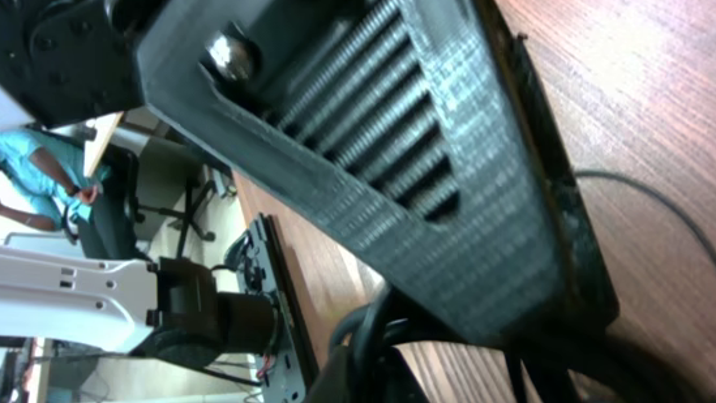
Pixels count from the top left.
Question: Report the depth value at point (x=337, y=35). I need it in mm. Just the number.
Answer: 69

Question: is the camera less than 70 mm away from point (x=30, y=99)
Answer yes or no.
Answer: No

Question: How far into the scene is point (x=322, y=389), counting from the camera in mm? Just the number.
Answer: 71

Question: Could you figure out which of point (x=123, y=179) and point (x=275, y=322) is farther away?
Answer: point (x=123, y=179)

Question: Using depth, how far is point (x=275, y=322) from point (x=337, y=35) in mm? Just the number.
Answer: 412

